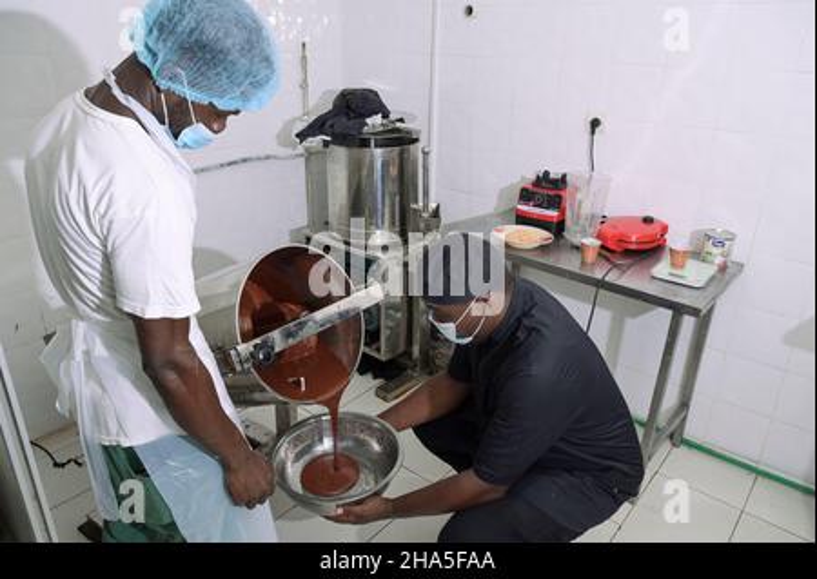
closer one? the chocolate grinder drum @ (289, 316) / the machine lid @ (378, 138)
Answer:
the chocolate grinder drum
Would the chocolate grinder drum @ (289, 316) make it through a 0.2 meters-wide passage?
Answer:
no
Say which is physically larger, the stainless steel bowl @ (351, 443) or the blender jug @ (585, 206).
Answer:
the stainless steel bowl
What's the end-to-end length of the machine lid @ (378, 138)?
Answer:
0.29 meters
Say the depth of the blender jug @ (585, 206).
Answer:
2.54 meters
